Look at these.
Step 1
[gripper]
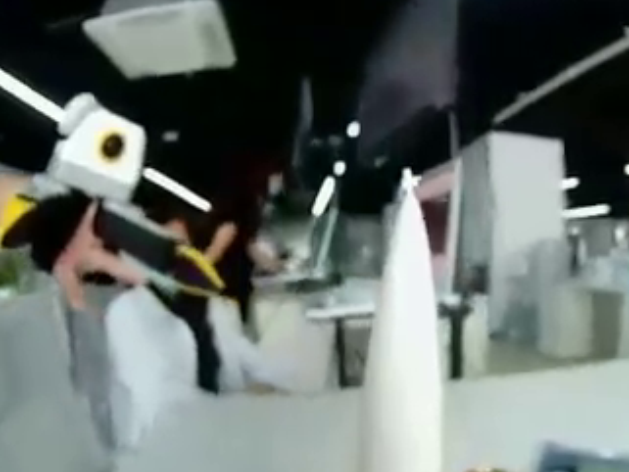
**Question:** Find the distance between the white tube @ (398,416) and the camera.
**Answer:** Roughly 0.09 m from the viewpoint.

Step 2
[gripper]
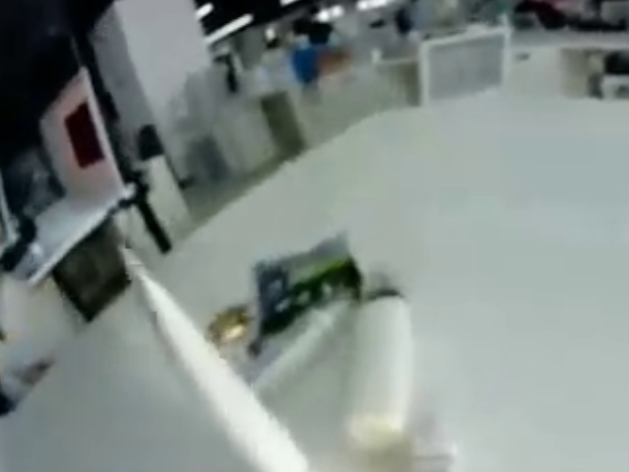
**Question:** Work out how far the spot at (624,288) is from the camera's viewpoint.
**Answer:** Approximately 0.27 m.

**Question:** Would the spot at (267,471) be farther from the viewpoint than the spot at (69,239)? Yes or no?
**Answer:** no

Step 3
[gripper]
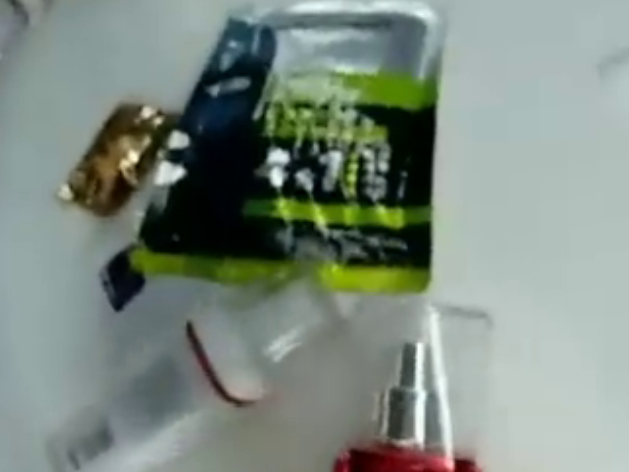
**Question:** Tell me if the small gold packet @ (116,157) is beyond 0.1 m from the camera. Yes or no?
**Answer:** yes

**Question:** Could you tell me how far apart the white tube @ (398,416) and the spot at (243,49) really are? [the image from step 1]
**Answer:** Somewhere around 3.74 m.

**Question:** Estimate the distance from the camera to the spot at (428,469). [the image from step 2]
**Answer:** The spot at (428,469) sits about 0.19 m away.

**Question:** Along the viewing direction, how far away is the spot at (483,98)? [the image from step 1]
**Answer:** I'd estimate 4.06 m.

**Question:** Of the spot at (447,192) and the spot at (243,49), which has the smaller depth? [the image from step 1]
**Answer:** Going with the spot at (447,192).

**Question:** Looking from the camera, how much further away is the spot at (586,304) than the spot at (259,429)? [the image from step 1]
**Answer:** 2.63 m more distance.

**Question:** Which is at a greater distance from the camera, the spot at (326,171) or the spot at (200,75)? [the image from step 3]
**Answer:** It would be the spot at (200,75).

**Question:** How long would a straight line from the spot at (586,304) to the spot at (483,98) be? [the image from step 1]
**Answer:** Somewhere around 2.40 m.

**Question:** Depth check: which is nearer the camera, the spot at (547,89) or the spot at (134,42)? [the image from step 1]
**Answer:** The spot at (134,42) is closer to the camera.

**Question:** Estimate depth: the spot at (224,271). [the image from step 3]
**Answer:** Roughly 0.15 m.

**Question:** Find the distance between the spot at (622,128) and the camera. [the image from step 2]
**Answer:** The depth is 0.56 m.

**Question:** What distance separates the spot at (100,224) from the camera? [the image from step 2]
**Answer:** Roughly 0.69 m.

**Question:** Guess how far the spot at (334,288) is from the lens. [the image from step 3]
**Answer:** 0.14 m, roughly.

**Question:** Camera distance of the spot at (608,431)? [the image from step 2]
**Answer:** Somewhere near 0.18 m.

